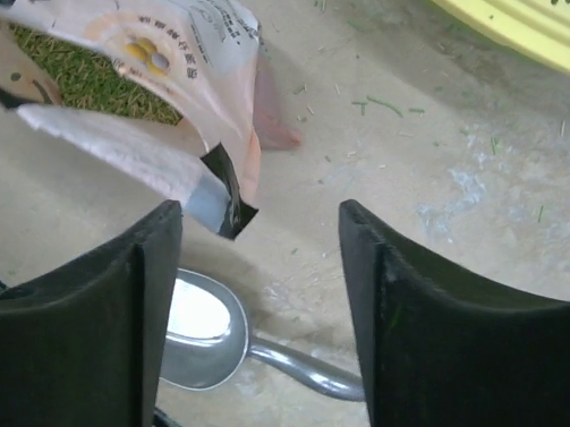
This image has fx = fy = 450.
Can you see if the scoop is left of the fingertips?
Yes
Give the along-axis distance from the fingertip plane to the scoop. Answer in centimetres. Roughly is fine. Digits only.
3
